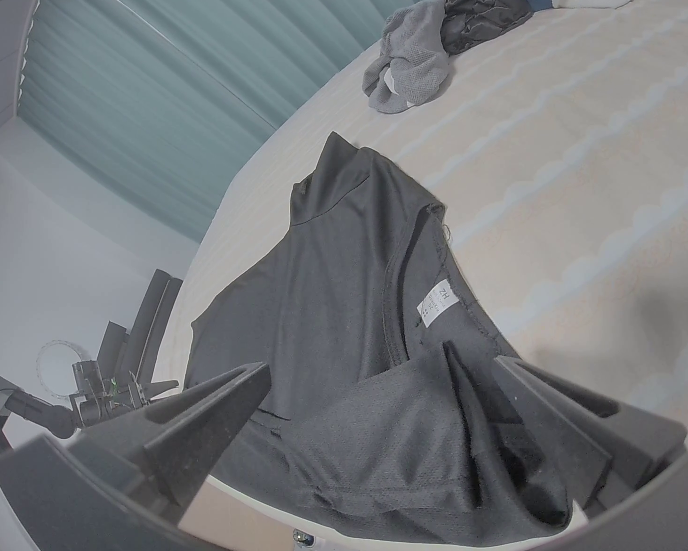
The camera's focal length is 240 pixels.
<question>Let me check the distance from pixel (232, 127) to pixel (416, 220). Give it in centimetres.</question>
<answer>The distance is about 186.1 centimetres.</answer>
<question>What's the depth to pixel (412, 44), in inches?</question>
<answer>9.6 inches, roughly.</answer>
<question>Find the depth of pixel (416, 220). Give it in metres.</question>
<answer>Its depth is about 0.201 metres.</answer>
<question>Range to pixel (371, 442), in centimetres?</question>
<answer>Maybe 14.5 centimetres.</answer>
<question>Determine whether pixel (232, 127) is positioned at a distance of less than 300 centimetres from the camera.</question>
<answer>Yes</answer>
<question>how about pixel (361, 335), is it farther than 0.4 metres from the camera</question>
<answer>No</answer>
